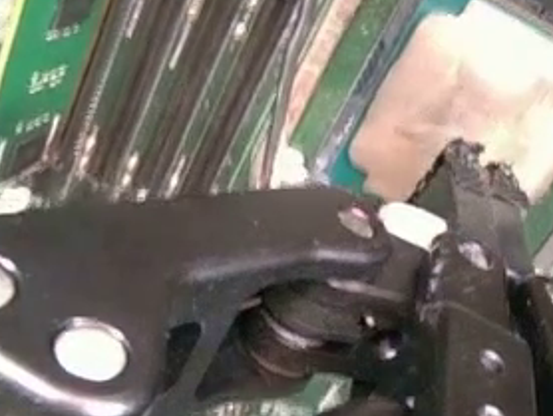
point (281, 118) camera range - 17.7 cm
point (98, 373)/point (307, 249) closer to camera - point (98, 373)
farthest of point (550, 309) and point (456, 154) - point (456, 154)
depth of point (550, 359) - 10.2 cm
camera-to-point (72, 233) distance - 8.5 cm
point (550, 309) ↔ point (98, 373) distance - 7.1 cm
